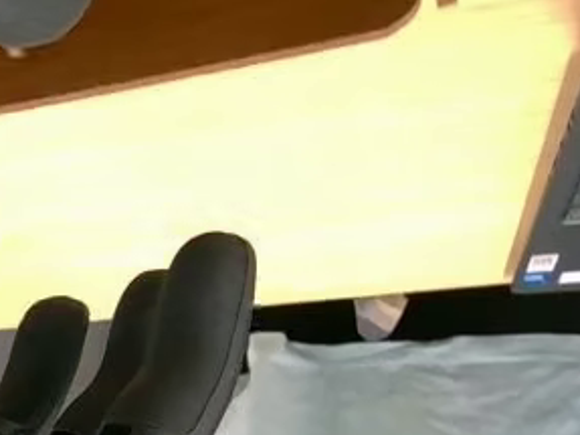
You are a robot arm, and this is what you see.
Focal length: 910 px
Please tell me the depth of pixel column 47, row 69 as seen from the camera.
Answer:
Close to 21.4 cm.
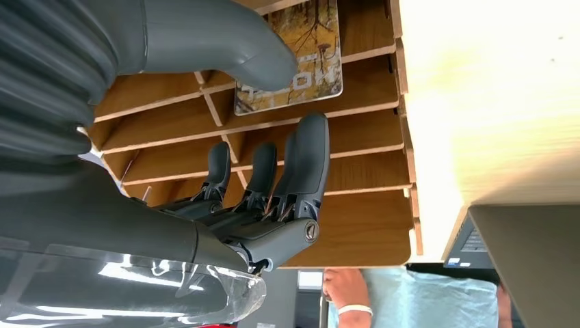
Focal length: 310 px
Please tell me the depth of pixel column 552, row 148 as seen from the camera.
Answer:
Close to 29.6 cm.
